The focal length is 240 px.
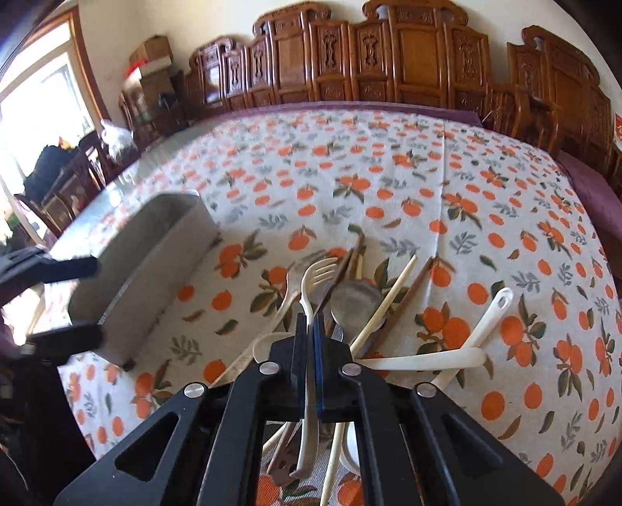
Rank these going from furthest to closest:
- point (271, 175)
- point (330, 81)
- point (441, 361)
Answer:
point (330, 81) → point (271, 175) → point (441, 361)

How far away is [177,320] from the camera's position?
7.87 inches

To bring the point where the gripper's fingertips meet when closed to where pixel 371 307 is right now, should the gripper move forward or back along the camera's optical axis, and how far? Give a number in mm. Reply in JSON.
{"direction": "forward", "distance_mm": 38}

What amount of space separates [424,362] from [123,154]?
2.116 metres

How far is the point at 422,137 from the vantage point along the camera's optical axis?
365 millimetres

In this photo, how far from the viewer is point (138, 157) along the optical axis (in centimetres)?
137.9

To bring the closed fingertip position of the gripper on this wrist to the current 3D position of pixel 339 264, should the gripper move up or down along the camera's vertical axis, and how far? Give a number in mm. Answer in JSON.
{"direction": "up", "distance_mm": 35}

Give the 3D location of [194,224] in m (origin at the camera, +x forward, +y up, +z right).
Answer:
(0.228, 0.040, -0.120)

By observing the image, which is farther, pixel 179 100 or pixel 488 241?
pixel 179 100

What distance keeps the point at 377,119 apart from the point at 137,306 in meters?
0.551

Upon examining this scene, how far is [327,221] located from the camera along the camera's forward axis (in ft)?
0.823

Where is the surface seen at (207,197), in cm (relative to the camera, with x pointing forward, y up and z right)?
(34.2, 10.2, -16.1)

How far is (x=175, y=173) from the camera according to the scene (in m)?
0.466

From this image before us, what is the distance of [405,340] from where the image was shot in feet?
0.507

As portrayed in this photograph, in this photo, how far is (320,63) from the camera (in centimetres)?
95.3

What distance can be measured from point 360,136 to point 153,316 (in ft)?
1.414

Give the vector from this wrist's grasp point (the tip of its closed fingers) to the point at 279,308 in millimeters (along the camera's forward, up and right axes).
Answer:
(63, -1, -26)

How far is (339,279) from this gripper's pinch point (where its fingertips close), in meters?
0.072

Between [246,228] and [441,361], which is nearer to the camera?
[441,361]

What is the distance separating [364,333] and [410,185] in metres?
0.208

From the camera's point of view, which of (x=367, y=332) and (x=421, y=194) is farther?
(x=421, y=194)

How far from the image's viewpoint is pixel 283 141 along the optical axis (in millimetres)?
434

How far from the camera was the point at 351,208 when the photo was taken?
0.257m

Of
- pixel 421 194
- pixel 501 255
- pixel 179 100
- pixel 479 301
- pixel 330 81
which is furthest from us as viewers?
pixel 179 100

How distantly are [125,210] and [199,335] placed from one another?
43.3 centimetres

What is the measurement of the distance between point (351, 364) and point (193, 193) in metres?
0.250

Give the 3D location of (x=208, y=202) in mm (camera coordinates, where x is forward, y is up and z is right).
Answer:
(328, 89, -152)
